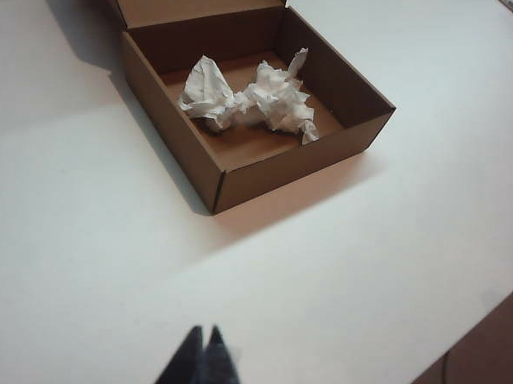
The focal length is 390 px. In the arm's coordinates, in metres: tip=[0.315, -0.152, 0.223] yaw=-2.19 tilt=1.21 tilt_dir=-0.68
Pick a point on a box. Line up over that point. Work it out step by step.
Box: pixel (233, 20)
Going straight down, the gripper lands: below the image
Error right in the image ≈ 0.010 m
Error up in the image ≈ 0.387 m
Image right, in the arm's axes = (cos(yaw), sin(yaw)) = (cos(-2.19), sin(-2.19)) = (-0.580, -0.814)
Image up, in the arm's axes = (-sin(yaw), cos(yaw)) = (0.814, -0.580)
Move = error right * image right + error up * image up = 0.010 * (-0.580, -0.814) + 0.387 * (0.814, -0.580) = (0.309, -0.233) m
New position = tip + move = (0.315, -0.152) + (0.309, -0.233) = (0.624, -0.385) m
Length of the move = sqrt(0.309^2 + (-0.233)^2) = 0.387 m
Already lined up (within 0.02 m)? 0.387 >= 0.02, so no
